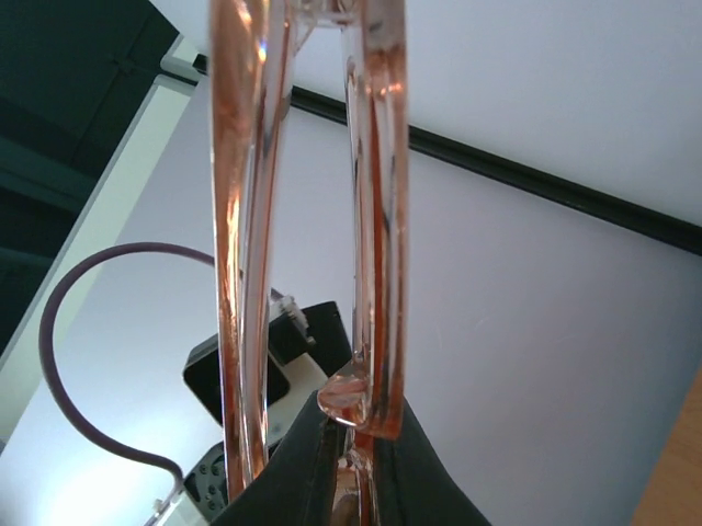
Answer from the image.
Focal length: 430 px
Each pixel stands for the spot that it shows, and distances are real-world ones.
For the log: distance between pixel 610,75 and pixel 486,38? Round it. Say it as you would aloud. twelve centimetres
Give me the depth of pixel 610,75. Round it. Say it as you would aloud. thirty-nine centimetres
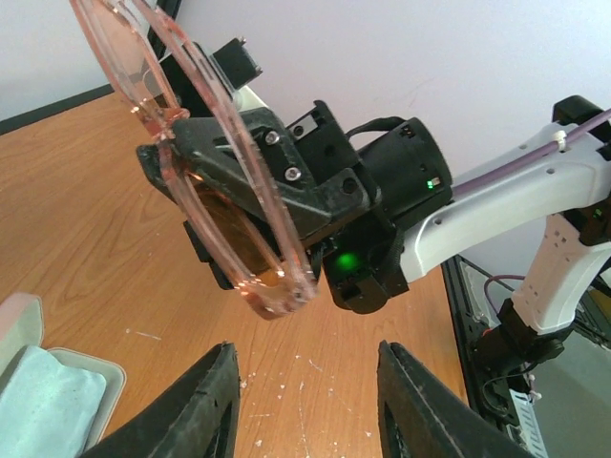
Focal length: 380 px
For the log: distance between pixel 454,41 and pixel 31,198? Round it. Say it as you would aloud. sixty-eight centimetres
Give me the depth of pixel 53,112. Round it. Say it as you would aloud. fifty-three centimetres
